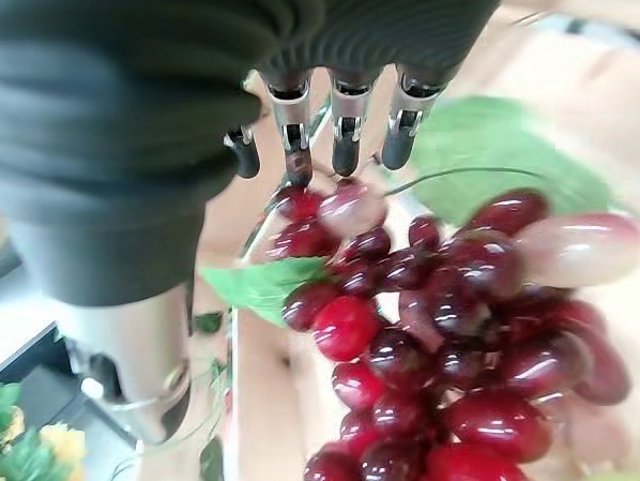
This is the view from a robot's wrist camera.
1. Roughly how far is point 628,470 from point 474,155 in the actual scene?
Around 21.5 centimeters
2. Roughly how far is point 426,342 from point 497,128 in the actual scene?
Around 23.2 centimeters
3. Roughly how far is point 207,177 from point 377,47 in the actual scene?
Around 5.2 centimeters
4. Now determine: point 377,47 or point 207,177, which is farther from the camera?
Point 377,47
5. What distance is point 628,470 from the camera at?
Around 13.4 centimeters
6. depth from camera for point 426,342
Around 11.0 centimeters
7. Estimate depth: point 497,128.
Around 27.9 centimeters
